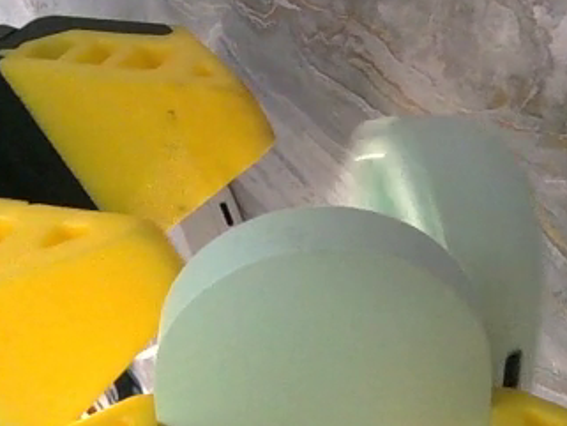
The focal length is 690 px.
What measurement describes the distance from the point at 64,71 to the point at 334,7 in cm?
6.4

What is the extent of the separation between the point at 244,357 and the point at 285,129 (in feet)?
0.43

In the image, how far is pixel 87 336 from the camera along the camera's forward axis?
0.10 metres

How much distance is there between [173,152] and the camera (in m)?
0.15

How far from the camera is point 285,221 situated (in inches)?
3.05

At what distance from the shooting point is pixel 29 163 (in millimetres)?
169

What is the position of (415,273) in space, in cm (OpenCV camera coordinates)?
(1.4, 0.6, 7.2)

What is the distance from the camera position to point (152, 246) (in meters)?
0.10

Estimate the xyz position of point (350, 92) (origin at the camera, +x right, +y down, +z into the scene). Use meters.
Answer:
(0.017, -0.030, 0.170)

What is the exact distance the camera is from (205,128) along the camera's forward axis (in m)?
0.14

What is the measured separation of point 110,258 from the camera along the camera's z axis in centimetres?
10.3

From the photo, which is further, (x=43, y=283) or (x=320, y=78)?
(x=320, y=78)

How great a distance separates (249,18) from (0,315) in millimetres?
124

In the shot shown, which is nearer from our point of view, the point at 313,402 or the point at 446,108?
the point at 313,402

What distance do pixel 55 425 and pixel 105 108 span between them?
6.8 centimetres

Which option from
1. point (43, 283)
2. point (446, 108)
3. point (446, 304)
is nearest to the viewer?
point (446, 304)

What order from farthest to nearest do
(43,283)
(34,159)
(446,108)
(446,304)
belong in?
(34,159) → (446,108) → (43,283) → (446,304)

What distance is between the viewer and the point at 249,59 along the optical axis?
20.4 cm

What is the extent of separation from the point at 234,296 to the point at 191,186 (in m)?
0.08

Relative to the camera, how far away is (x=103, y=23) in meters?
0.16

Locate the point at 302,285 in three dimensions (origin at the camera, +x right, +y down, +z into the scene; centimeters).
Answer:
(0.2, 0.7, 7.3)

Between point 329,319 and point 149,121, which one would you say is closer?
point 329,319

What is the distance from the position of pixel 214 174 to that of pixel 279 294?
0.262ft
